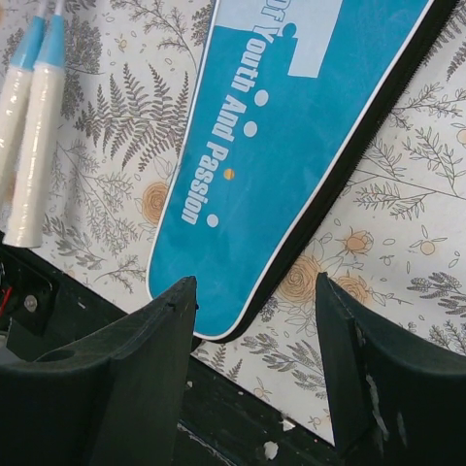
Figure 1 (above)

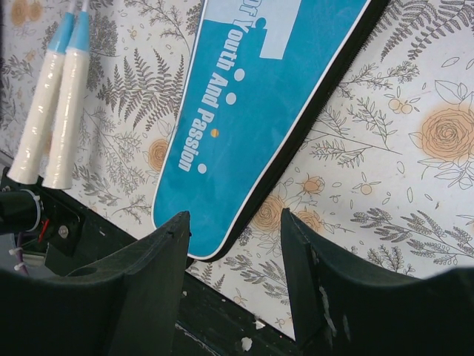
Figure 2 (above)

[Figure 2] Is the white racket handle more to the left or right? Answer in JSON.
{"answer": "left"}

